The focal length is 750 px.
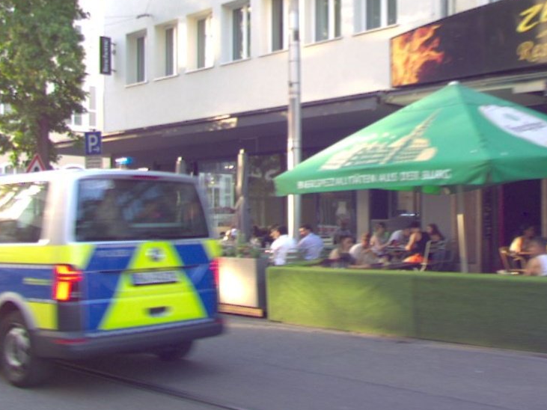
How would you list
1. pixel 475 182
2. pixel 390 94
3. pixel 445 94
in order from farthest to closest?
pixel 390 94
pixel 445 94
pixel 475 182

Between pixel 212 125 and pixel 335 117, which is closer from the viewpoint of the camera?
pixel 335 117

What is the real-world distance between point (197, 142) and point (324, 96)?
4.67m

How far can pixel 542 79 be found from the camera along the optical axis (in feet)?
37.3

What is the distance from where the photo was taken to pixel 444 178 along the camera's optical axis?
8.73 metres

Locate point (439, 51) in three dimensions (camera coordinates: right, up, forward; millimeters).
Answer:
(2883, 2568, 12697)

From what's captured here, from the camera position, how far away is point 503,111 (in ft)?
33.3

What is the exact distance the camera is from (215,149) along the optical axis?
2134 cm

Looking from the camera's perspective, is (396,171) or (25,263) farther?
(396,171)

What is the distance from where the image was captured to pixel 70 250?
6.28 metres

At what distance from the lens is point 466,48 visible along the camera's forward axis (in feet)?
41.0

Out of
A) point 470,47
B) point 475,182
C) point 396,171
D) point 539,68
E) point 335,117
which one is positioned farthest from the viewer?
point 335,117

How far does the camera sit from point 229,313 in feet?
22.3

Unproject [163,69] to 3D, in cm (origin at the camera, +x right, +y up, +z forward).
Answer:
(-335, 409, 2351)

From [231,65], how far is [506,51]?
1006 cm

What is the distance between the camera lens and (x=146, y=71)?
24272mm

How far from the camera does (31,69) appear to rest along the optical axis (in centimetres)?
1683

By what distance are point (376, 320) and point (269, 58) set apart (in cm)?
1099

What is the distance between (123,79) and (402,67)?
13.4 meters

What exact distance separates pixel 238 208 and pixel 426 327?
3.47 metres

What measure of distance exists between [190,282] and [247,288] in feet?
2.48

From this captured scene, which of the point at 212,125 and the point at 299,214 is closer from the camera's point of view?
the point at 299,214

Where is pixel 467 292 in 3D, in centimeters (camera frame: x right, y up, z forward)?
(234, -102, 884)
